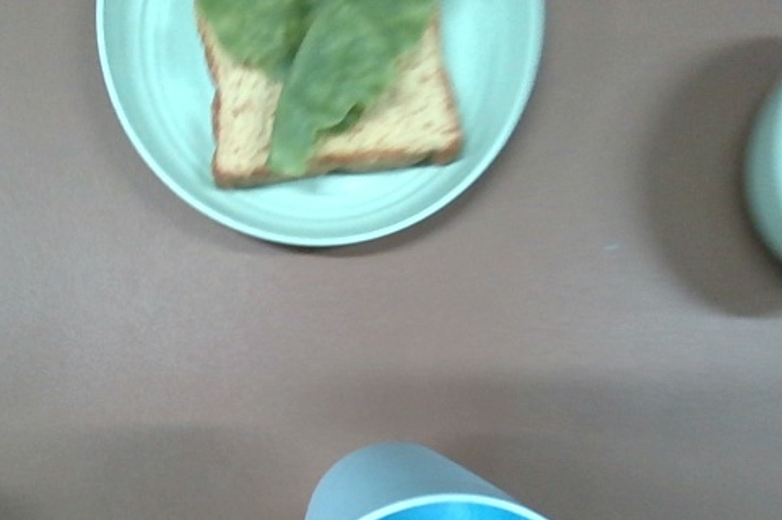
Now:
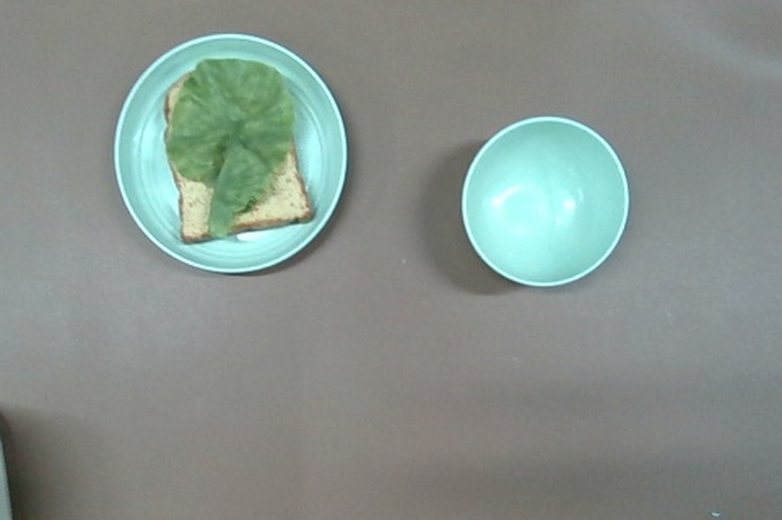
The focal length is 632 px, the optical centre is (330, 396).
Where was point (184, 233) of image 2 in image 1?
[219, 166]
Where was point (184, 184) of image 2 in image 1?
[226, 73]
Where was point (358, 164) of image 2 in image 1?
[547, 66]
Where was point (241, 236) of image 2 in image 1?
[325, 182]
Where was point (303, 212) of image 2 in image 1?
[445, 141]
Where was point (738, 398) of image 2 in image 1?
out of view
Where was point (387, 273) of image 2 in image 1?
[580, 269]
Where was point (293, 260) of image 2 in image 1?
[413, 234]
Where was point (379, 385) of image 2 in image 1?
[548, 468]
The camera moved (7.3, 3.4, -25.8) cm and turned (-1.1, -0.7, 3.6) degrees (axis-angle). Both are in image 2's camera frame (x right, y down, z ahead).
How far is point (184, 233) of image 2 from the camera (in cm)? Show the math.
Same point in image 1: (219, 166)
Lens distortion: small
Corrected for the turn = (219, 166) rotated by (1.1, 0.7, -3.6) degrees = (212, 160)
Shift in y = 160 − 233 = -73 px
Pixels from centre = 160 − 396 = -236 px
Depth = (focal length × move down − pixels from centre × move ahead) / shift = (632 × 3.4 − (-236) × (-25.8)) / (-73) = (2148.8 − 6088.8) / (-73) = -3940 / (-73) = 54.0 cm
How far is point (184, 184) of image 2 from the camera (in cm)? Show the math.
Same point in image 1: (226, 73)
Lens distortion: small
Corrected for the turn = (226, 73) rotated by (1.1, 0.7, -3.6) degrees = (212, 65)
Shift in y = 65 − 184 = -119 px
Pixels from centre = 65 − 396 = -331 px
Depth = (focal length × move down − pixels from centre × move ahead) / shift = (632 × 3.4 − (-331) × (-25.8)) / (-119) = (2148.8 − 8539.8) / (-119) = -6391 / (-119) = 53.7 cm
